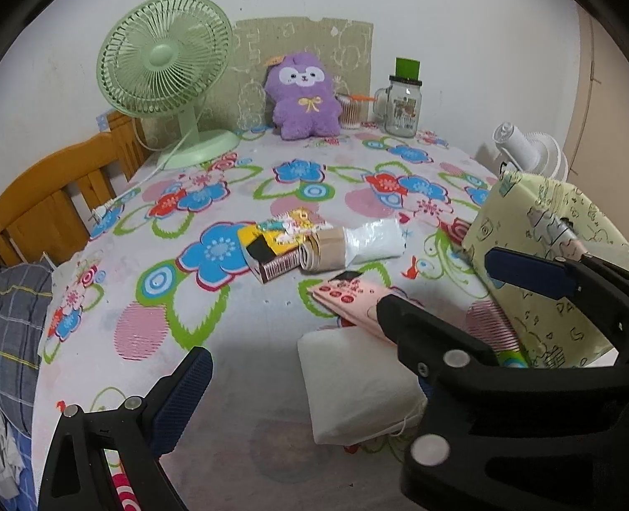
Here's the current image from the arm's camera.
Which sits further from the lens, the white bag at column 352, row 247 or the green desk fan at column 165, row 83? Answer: the green desk fan
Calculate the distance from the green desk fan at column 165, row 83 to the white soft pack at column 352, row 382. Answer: about 42.8 centimetres
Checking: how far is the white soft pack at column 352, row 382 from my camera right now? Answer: about 12.1 centimetres
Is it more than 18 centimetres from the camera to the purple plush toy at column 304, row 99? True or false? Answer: true
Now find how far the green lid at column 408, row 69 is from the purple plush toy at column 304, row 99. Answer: about 23.2 centimetres
